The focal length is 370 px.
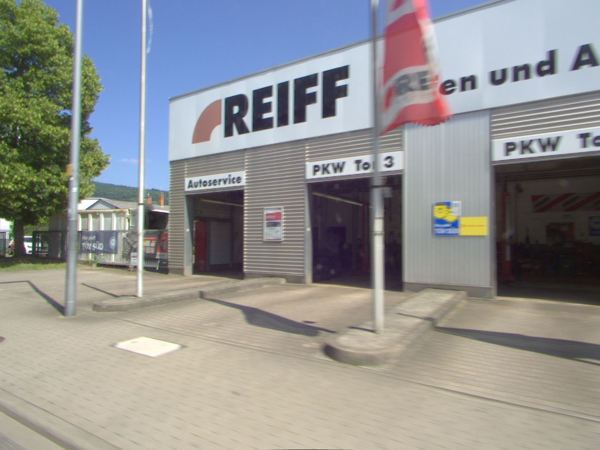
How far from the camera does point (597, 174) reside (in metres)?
14.6

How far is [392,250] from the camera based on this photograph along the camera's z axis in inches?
752

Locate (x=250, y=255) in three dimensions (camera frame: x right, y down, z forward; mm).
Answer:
(-1631, 962, 12248)

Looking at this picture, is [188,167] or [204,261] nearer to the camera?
[188,167]

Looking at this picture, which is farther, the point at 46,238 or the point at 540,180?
the point at 46,238

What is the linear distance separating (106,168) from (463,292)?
63.7 ft

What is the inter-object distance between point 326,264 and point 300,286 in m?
2.01

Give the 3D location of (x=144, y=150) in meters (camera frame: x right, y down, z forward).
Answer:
(-3.25, -1.50, 7.80)

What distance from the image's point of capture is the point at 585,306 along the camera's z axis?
24.9 feet

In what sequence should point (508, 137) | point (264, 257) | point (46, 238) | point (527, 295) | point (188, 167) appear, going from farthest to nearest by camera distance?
point (46, 238), point (188, 167), point (264, 257), point (527, 295), point (508, 137)

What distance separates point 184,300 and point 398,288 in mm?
5818

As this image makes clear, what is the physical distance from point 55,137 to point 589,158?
1843 centimetres

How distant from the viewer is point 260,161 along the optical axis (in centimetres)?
1225

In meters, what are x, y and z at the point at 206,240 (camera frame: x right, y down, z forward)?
(-4.03, 0.65, 15.98)

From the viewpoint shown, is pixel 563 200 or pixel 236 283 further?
pixel 563 200

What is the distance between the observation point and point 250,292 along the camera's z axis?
949cm

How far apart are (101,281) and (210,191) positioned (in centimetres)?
452

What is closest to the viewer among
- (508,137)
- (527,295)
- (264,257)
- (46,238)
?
(508,137)

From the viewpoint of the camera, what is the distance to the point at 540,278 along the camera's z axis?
1392 cm

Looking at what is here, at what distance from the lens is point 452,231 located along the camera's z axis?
8.88 m

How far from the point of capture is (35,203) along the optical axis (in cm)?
1578

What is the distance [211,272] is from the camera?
16.0m

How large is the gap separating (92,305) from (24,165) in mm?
10789
